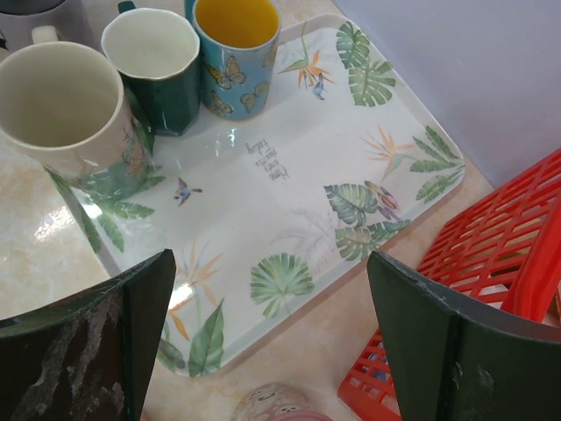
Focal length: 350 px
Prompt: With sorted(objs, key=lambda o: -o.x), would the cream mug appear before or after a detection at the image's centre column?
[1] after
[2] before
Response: 1

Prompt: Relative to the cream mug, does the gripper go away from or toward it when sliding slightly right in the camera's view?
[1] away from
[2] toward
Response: 1

